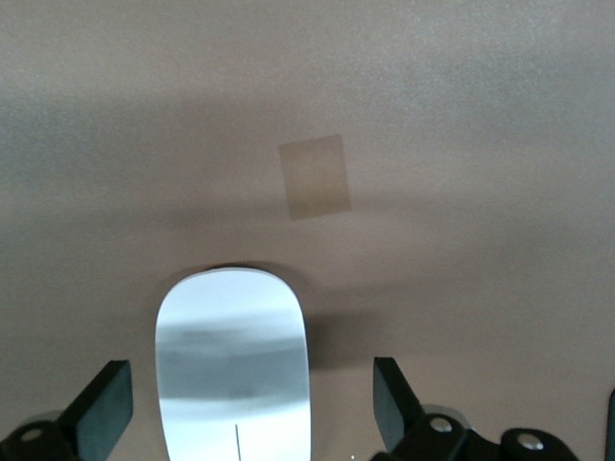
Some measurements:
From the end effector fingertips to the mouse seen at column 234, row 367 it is 0.8 centimeters.
